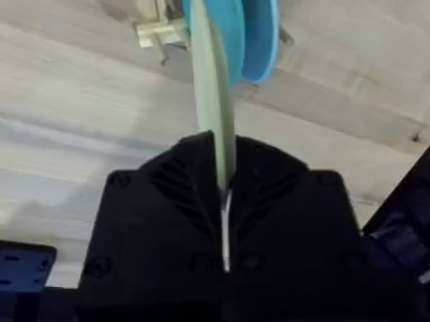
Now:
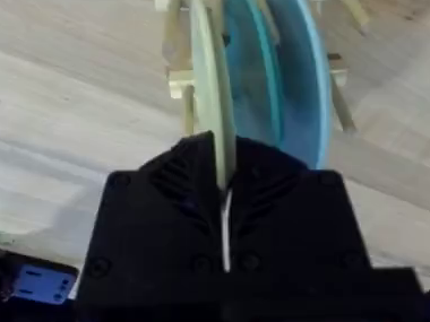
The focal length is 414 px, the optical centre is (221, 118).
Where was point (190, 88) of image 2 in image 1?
[157, 37]
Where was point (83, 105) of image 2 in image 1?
[59, 66]
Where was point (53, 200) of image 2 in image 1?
[31, 171]
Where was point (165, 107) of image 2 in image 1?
[133, 61]
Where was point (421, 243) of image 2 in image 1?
[356, 171]
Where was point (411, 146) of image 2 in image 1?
[335, 78]
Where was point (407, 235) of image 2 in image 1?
[345, 165]
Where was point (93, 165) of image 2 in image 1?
[71, 127]
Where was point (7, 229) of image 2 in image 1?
out of view
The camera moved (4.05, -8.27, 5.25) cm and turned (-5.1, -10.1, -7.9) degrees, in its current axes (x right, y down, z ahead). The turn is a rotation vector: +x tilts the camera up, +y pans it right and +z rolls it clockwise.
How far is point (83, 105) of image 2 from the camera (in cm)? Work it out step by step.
In image 1: (59, 66)
Lens distortion: small
With the camera's turn undone = (59, 66) rotated by (5.1, 10.1, 7.9) degrees = (147, 15)
Disparity in y = 15 − 105 = -90 px
Pixels from centre = 15 − 118 = -103 px
Depth = (focal length × move down − pixels from centre × move ahead) / disparity = (414 × (-8.27) − (-103) × 5.25) / (-90) = (-3423.78 − (-540.75)) / (-90) = -2883.03 / (-90) = 32.0 cm
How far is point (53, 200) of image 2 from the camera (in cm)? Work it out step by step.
In image 1: (31, 171)
Lens distortion: small
With the camera's turn undone = (31, 171) rotated by (5.1, 10.1, 7.9) degrees = (111, 112)
Disparity in y = 112 − 200 = -88 px
Pixels from centre = 112 − 118 = -6 px
Depth = (focal length × move down − pixels from centre × move ahead) / disparity = (414 × (-8.27) − (-6) × 5.25) / (-88) = (-3423.78 − (-31.5)) / (-88) = -3392.28 / (-88) = 38.5 cm
